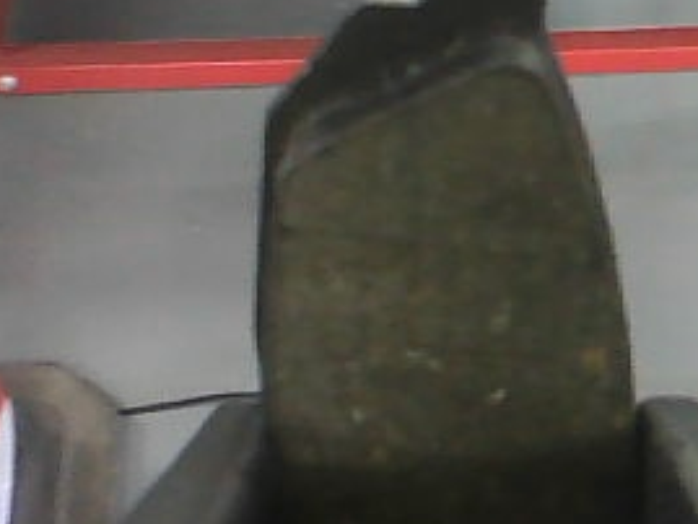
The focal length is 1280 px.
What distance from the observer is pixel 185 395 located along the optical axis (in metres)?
1.339

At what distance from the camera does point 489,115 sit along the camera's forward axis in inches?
4.13

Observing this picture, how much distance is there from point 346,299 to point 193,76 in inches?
57.73

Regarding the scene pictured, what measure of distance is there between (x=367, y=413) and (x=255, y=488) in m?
0.012

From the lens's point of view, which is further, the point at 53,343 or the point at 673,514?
the point at 53,343

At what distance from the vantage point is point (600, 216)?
10.8 centimetres

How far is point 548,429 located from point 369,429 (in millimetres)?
16

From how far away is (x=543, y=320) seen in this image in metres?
0.110

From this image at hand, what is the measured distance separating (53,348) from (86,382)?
6.1 centimetres

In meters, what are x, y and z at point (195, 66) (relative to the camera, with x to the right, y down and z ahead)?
(-0.185, -0.237, 1.542)

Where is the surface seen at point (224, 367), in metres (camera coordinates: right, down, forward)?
(-0.130, 0.109, 1.364)

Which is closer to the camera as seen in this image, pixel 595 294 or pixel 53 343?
pixel 595 294

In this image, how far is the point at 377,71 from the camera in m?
0.108

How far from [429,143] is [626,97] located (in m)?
1.559

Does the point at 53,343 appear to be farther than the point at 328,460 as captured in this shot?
Yes

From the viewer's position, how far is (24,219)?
1.492 meters

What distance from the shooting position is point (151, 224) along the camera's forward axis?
148.9cm

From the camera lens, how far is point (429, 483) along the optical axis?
0.115 m

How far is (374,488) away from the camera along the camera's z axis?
11.6cm

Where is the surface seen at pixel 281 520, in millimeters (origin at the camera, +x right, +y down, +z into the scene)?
(-6, 23, 117)

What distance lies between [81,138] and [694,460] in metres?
1.519
